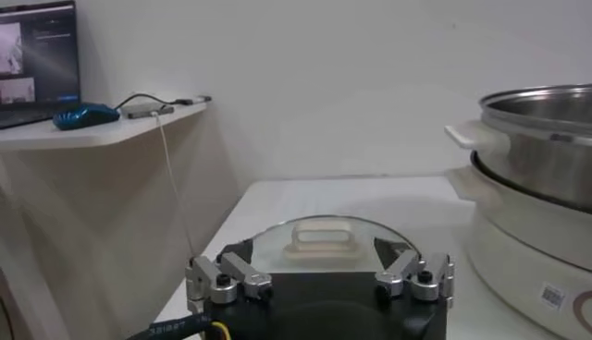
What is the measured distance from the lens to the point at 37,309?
932 millimetres

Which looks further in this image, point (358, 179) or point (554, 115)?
point (358, 179)

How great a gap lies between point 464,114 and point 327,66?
32.0 centimetres

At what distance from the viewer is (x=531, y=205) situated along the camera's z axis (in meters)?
0.285

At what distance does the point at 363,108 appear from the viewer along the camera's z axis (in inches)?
27.23

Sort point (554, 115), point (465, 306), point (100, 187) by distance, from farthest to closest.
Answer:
1. point (100, 187)
2. point (554, 115)
3. point (465, 306)

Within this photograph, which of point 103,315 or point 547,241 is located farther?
point 103,315

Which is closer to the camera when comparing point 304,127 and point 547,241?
point 547,241

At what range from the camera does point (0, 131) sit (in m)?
0.527

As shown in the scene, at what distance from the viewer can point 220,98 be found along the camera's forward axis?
2.383 ft

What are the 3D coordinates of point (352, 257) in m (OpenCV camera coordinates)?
(0.074, 0.116, 0.418)

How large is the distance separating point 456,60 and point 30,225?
4.159 ft

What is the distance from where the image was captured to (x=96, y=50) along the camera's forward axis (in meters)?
0.724

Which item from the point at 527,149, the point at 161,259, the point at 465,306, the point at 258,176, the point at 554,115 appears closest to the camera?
the point at 527,149

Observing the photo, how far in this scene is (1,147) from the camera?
0.444 meters

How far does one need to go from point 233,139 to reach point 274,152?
107 millimetres

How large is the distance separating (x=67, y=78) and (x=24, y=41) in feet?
0.457

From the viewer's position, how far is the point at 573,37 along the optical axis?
589mm

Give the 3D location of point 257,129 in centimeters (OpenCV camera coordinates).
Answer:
(-10.1, -10.5, 74.1)

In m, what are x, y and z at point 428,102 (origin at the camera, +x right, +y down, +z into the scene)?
(0.287, -0.156, 0.668)

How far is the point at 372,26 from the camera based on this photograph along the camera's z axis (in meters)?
0.630

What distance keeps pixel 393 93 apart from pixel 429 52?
108 millimetres

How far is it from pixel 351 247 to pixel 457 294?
141 mm
